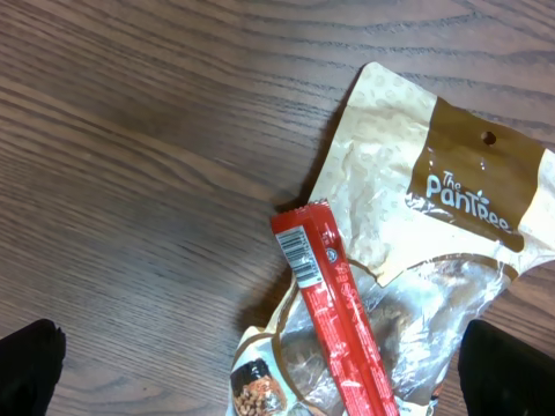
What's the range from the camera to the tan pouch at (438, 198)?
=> 19.7 centimeters from the camera.
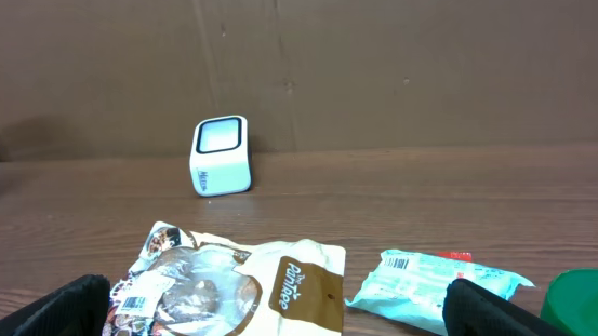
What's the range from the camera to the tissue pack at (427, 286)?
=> 29.6 centimeters from the camera.
